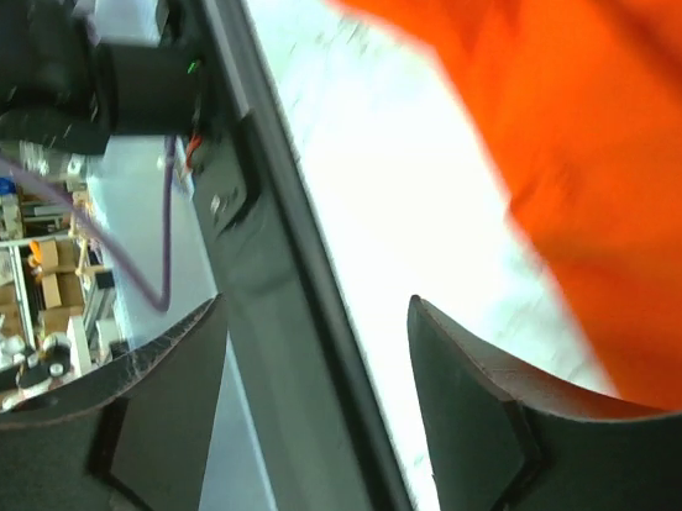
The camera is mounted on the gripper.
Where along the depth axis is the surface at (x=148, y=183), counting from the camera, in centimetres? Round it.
47 cm

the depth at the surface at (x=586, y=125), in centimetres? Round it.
12 cm

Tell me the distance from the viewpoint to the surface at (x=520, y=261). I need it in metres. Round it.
0.16 m

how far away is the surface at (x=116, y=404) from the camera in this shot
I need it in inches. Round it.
3 in

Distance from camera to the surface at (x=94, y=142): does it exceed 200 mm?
yes

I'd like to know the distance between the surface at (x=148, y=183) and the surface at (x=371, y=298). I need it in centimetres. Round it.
34 cm

